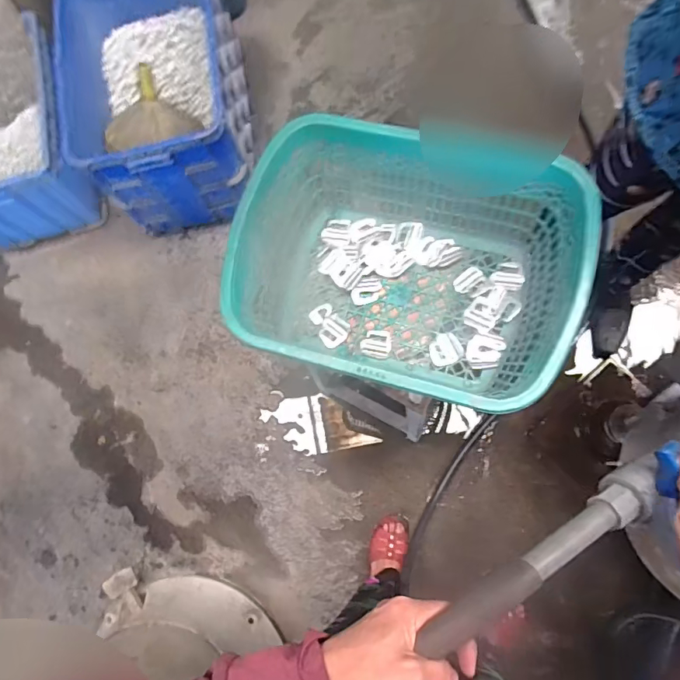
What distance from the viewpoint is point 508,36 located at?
4.992 feet

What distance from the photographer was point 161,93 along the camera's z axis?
1.568 metres

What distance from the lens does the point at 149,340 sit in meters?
1.516

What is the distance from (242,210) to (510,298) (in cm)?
42.5

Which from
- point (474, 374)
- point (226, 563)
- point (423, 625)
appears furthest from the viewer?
point (226, 563)

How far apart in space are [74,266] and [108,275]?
4.65 inches

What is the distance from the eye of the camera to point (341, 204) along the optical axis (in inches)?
32.46

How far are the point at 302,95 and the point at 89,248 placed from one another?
85.0cm

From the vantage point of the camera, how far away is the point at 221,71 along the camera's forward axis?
4.445 ft

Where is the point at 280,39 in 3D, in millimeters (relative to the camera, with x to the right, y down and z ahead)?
(-212, -1017, 1782)

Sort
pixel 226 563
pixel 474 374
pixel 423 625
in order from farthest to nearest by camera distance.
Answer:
pixel 226 563, pixel 474 374, pixel 423 625

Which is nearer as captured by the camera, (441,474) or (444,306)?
(444,306)

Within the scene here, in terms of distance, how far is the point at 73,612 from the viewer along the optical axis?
4.255 ft

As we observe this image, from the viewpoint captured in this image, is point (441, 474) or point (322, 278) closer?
point (322, 278)

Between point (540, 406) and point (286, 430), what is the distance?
0.728 m

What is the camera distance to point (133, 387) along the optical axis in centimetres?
146.2

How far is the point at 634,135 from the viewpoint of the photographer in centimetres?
77.4

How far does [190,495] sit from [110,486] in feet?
0.860

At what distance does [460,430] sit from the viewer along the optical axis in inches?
51.60

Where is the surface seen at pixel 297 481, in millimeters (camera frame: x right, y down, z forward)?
(-128, 425, 1345)

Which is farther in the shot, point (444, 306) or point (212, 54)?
point (212, 54)

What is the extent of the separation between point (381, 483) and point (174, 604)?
0.659 metres

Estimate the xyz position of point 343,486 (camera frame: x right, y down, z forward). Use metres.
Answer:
(0.008, 0.431, 1.323)
